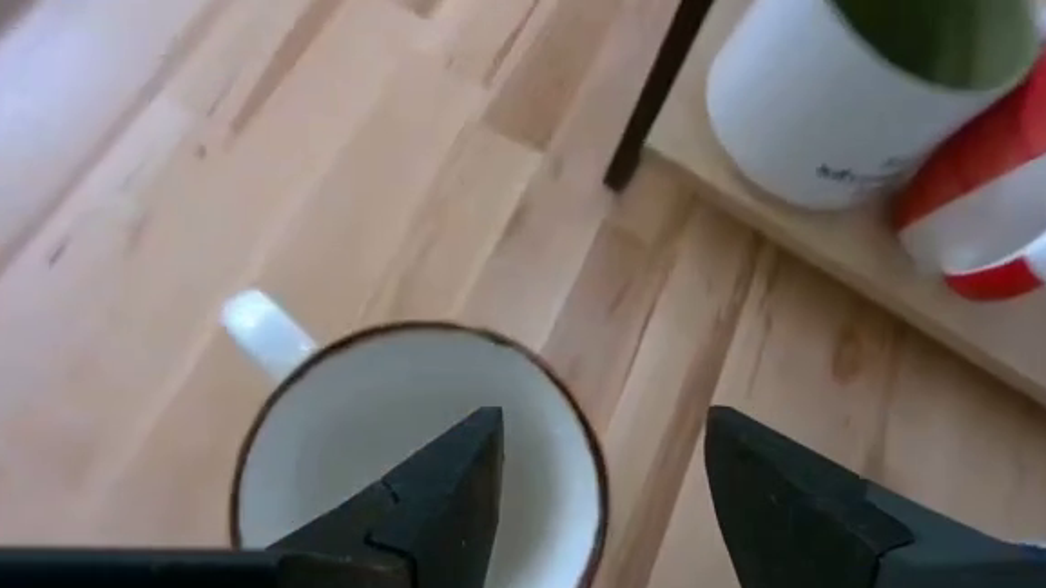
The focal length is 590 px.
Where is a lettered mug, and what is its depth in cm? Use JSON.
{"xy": [851, 80], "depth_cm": 20.6}
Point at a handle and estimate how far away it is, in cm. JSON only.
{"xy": [271, 336], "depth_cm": 16.5}
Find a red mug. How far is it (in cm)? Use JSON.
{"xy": [1016, 202], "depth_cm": 21.5}
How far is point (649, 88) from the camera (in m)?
0.25
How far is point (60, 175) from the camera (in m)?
0.26
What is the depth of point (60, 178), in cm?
26.2
